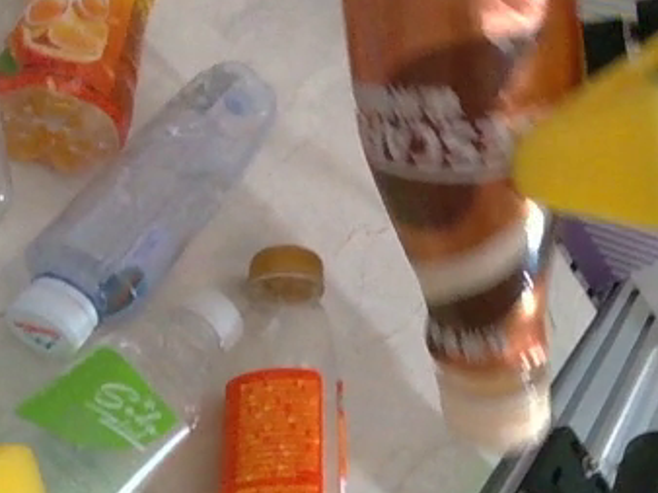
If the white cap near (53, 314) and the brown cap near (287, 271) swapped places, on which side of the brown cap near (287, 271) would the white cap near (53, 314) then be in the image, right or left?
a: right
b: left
a
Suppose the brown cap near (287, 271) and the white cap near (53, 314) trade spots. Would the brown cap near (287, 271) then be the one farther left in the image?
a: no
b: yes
b
